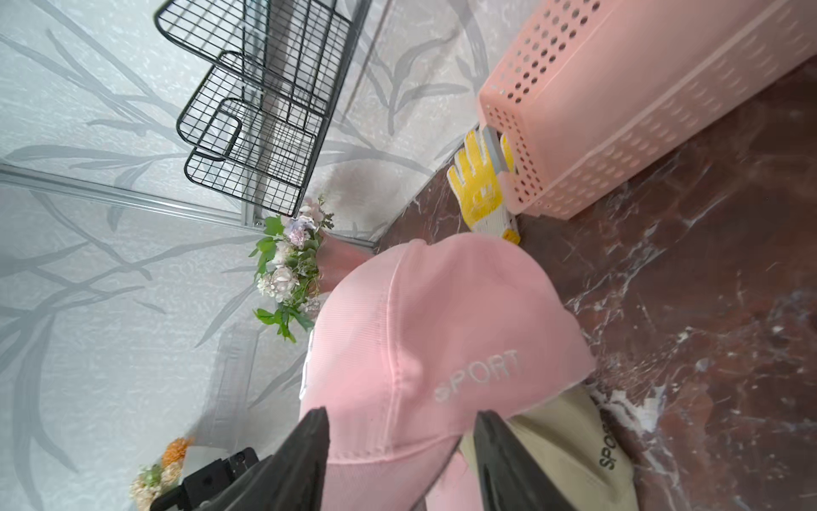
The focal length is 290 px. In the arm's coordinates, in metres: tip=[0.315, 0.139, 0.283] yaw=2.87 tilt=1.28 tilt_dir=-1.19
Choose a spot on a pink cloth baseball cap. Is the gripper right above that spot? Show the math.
Pink cloth baseball cap: at (458, 293)
Going straight down, the gripper lands at: (743, 406)
Gap right in the picture: about -0.023 m
Gap up in the picture: about 0.053 m
Picture right, in the arm's axes = (cos(yaw), sin(yaw)) = (cos(2.87), sin(2.87)) = (-0.963, 0.268)
Picture up, in the arm's axes = (-sin(yaw), cos(yaw)) = (-0.268, -0.963)
Move = gap right * picture right + gap up * picture up = -0.023 * (-0.963, 0.268) + 0.053 * (-0.268, -0.963) = (0.008, -0.057) m
New position = tip + move = (0.315, 0.139) + (0.008, -0.057) = (0.323, 0.082) m
Distance to move = sqrt(0.008^2 + (-0.057)^2) = 0.058 m
Lined up (within 0.02 m)? 0.058 >= 0.02, so no
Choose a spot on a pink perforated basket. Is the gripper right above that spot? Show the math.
Pink perforated basket: at (614, 77)
Going straight down, the gripper lands at: (743, 406)
Gap right in the picture: about 0.000 m
Gap up in the picture: about 0.312 m
Picture right, in the arm's axes = (cos(yaw), sin(yaw)) = (cos(2.87), sin(2.87)) = (-0.963, 0.268)
Picture up, in the arm's axes = (-sin(yaw), cos(yaw)) = (-0.268, -0.963)
Move = gap right * picture right + gap up * picture up = 0.000 * (-0.963, 0.268) + 0.312 * (-0.268, -0.963) = (-0.084, -0.300) m
New position = tip + move = (0.315, 0.139) + (-0.084, -0.300) = (0.231, -0.161) m
Distance to move = sqrt((-0.084)^2 + (-0.300)^2) = 0.312 m
Lined up (within 0.02 m)? 0.312 >= 0.02, so no
